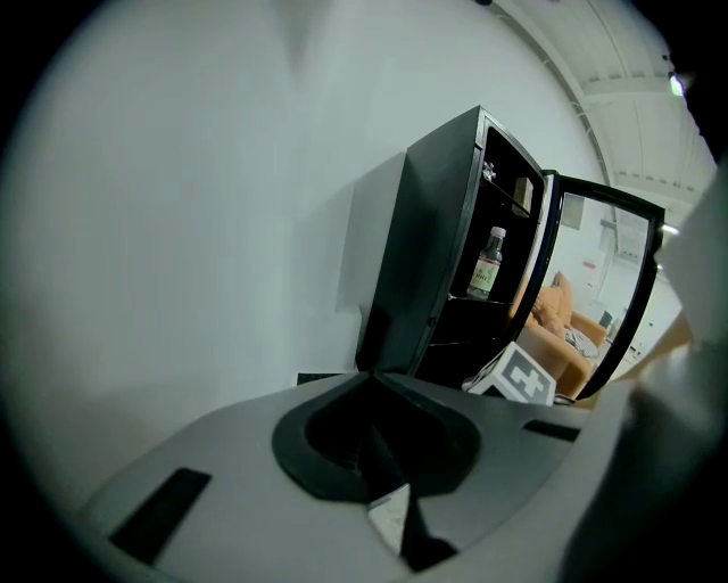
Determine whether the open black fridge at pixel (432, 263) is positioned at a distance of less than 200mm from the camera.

no

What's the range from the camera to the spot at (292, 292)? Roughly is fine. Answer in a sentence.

I'd say 540mm.

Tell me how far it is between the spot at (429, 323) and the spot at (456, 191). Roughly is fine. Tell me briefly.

approx 311mm

